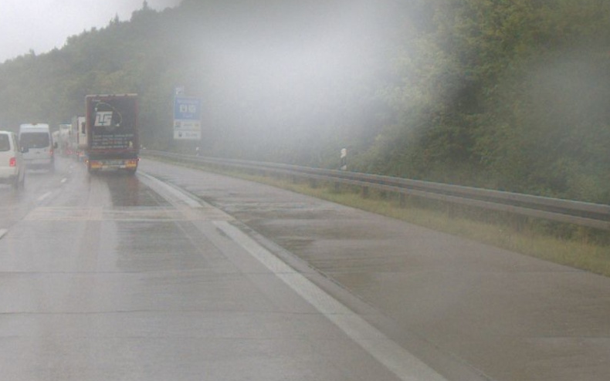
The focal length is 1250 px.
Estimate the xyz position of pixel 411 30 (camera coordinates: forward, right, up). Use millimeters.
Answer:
(52138, 4363, 6302)

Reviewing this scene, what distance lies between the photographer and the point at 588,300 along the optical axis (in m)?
12.9

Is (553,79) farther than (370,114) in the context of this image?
No

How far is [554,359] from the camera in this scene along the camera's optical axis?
9248mm

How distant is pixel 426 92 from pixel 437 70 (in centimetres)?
321

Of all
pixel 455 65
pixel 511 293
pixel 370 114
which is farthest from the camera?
pixel 370 114

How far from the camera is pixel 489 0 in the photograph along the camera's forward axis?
128 ft

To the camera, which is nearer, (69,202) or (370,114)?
(370,114)

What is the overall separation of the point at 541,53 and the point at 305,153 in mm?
34537

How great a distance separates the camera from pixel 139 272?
61875mm

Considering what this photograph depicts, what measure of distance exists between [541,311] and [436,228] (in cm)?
1094

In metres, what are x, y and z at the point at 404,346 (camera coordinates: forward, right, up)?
(9.72, 0.75, -1.13)

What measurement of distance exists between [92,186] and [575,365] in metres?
53.9

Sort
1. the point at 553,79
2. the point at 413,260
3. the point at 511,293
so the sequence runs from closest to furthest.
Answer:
the point at 511,293, the point at 413,260, the point at 553,79

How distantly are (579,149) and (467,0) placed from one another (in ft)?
23.9

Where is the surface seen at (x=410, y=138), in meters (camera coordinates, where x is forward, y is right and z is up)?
(43.90, 3.60, 1.73)

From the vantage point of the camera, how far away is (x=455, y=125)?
129 feet

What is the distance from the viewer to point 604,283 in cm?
1440

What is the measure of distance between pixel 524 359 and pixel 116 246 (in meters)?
53.4

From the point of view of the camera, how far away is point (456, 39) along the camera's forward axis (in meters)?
38.4

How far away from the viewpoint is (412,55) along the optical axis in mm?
49521

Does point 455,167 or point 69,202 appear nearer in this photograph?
point 455,167

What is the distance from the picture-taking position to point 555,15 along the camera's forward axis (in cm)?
3339
